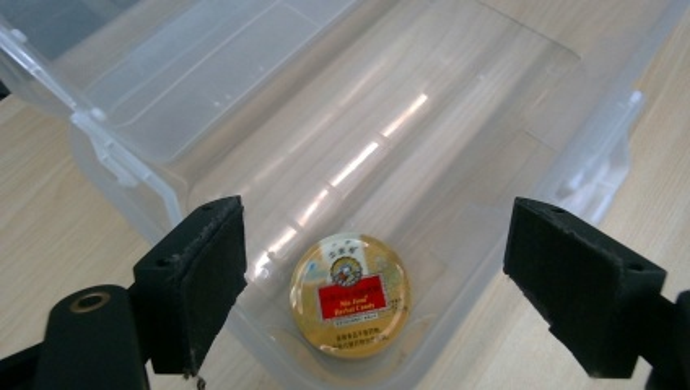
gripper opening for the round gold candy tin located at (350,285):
0.068 m
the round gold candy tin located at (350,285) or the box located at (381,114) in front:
The round gold candy tin
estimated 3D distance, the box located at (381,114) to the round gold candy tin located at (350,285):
0.139 m
